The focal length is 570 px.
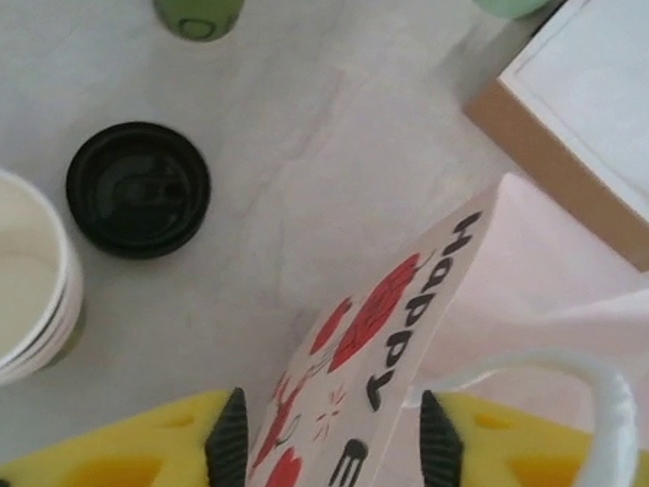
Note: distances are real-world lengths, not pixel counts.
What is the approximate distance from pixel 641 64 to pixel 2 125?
0.52 m

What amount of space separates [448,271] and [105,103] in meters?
0.33

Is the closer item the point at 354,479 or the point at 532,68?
the point at 354,479

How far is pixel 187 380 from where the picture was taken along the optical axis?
0.38 metres

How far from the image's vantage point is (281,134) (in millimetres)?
436

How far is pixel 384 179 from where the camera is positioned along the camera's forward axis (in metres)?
0.45

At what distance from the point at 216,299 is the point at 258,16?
23.4cm

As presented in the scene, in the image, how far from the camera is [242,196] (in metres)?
0.41

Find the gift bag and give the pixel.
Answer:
(529, 336)

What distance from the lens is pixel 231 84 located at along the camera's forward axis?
1.428 feet

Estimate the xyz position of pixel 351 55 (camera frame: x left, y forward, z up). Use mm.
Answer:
(-23, 469, 158)

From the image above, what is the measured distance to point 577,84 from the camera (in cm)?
46.9

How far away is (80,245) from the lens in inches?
14.95

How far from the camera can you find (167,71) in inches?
16.73

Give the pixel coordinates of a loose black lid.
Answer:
(138, 187)

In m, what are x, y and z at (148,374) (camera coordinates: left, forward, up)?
(0.113, 0.371, -0.084)

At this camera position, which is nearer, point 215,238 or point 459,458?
point 459,458

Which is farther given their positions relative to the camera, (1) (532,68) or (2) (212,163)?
(1) (532,68)

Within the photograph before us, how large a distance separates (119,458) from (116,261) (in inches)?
12.99
